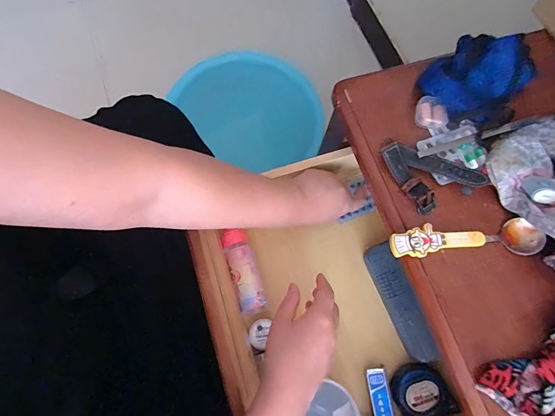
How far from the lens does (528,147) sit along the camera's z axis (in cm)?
37.5

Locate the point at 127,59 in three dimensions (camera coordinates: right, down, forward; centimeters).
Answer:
(-59.2, -58.4, 133.3)

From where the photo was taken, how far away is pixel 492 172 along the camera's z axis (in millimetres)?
365

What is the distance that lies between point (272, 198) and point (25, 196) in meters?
0.22

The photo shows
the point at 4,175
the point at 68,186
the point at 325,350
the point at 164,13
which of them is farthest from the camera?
the point at 164,13

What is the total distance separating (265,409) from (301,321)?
3.25 inches

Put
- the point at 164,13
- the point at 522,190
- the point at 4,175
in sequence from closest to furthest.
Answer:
1. the point at 4,175
2. the point at 522,190
3. the point at 164,13

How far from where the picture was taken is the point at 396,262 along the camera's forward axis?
468 mm

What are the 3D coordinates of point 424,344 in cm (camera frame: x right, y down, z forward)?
(18.5, 17.2, 43.2)

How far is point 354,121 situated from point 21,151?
0.33 m

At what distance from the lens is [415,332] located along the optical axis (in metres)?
0.44

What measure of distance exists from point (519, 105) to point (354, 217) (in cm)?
30.0

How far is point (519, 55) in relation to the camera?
364 millimetres

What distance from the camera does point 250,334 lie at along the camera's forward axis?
466 mm

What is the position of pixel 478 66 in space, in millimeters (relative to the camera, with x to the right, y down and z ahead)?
(212, -149, 360)

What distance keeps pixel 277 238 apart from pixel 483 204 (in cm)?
27.2

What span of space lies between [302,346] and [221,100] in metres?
0.76

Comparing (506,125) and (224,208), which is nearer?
(224,208)

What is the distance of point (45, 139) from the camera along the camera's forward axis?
20.5cm

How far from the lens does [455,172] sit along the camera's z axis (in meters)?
0.37

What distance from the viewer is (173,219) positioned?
310mm

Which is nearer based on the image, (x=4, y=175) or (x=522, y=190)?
(x=4, y=175)

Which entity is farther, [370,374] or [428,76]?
[370,374]
